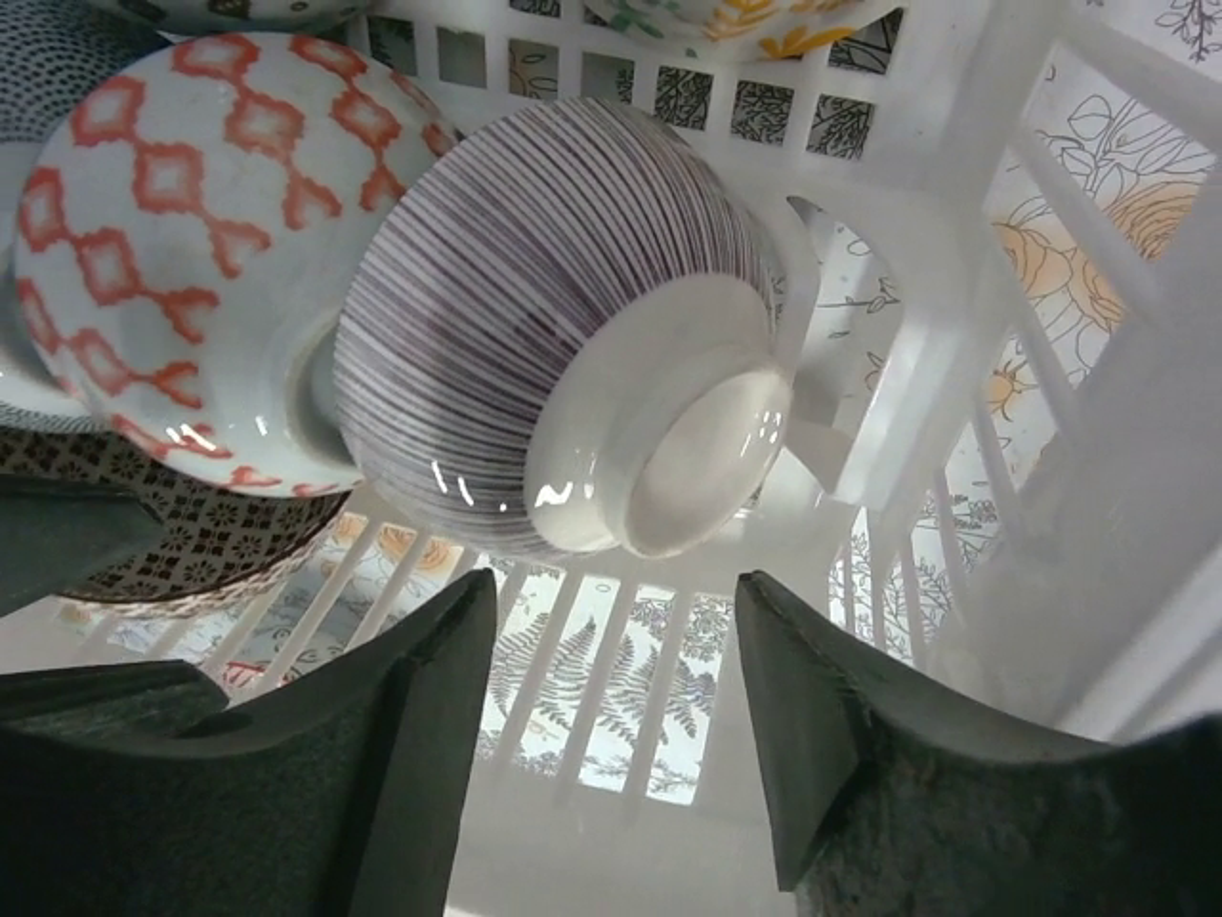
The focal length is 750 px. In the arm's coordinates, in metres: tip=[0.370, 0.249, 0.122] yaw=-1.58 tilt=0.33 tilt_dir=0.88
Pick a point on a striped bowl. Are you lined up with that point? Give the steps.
Striped bowl: at (554, 287)
Where the gripper would land: (621, 540)
Error right in the picture: about -0.016 m
Error up in the picture: about 0.048 m
Picture right, in the arm's axes = (cos(yaw), sin(yaw)) = (cos(-1.58), sin(-1.58)) = (-0.009, -1.000)
Picture up, in the arm's axes = (-sin(yaw), cos(yaw)) = (1.000, -0.009)
Move = error right * picture right + error up * picture up = -0.016 * (-0.009, -1.000) + 0.048 * (1.000, -0.009) = (0.048, 0.016) m
New position = tip + move = (0.370, 0.249) + (0.048, 0.016) = (0.418, 0.265) m
Distance to move = sqrt(0.048^2 + 0.016^2) = 0.051 m
Lined up (within 0.02 m)? 0.051 >= 0.02, so no
